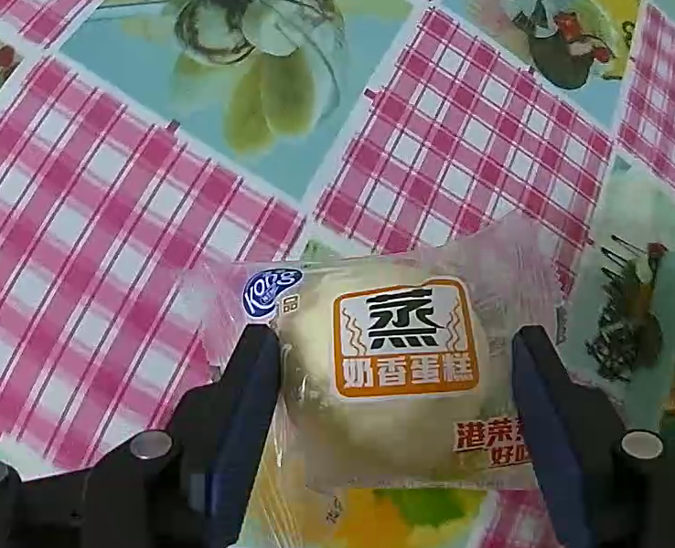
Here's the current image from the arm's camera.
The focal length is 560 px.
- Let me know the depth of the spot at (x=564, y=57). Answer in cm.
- about 26.4 cm
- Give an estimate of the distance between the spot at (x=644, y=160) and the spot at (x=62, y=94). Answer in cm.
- about 28.7 cm
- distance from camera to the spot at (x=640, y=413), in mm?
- about 233 mm
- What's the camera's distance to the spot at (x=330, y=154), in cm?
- about 21.7 cm
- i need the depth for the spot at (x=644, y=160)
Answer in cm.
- about 27.2 cm
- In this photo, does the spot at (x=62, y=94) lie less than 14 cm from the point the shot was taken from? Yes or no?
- no
